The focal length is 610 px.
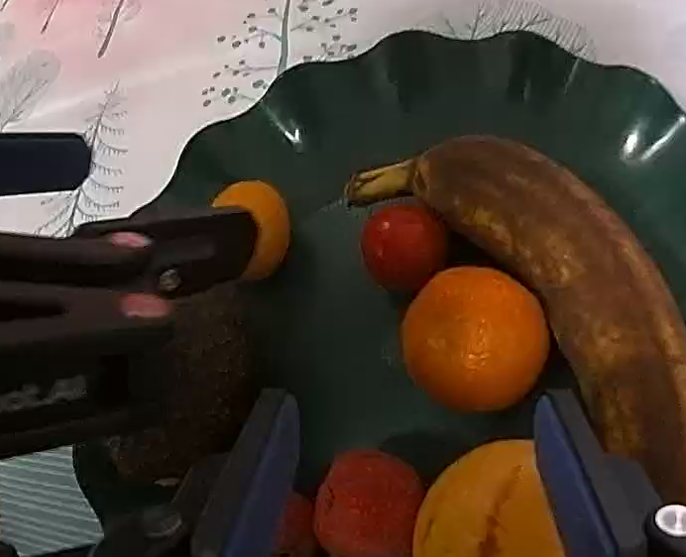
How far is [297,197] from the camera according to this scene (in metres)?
0.226

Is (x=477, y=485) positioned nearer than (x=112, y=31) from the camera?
Yes

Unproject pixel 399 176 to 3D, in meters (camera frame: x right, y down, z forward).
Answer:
(0.018, -0.033, 0.197)

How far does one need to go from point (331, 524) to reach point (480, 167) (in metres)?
0.112

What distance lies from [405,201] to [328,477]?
0.091 m

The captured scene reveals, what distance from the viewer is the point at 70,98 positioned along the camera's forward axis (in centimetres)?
33.8

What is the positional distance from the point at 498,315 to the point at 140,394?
0.310ft

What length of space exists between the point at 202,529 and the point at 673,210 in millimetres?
160

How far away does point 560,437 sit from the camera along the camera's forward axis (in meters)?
0.100

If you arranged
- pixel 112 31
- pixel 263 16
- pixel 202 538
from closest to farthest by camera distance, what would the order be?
1. pixel 202 538
2. pixel 263 16
3. pixel 112 31

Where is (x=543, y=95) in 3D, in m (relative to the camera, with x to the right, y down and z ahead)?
(0.070, -0.065, 0.199)

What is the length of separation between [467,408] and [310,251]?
0.087 m

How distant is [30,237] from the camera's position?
0.316 feet

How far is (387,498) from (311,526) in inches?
1.08

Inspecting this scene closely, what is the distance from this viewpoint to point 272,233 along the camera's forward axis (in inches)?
8.20

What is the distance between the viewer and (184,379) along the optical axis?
0.163 metres

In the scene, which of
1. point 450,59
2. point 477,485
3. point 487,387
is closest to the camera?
point 477,485

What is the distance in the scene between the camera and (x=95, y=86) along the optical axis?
0.333 metres

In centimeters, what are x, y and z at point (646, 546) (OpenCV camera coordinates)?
(4.2, 3.9, 7.2)

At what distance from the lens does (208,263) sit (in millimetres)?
127

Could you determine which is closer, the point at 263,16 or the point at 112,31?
the point at 263,16

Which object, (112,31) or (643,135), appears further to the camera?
(112,31)

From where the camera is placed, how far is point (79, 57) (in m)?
0.357
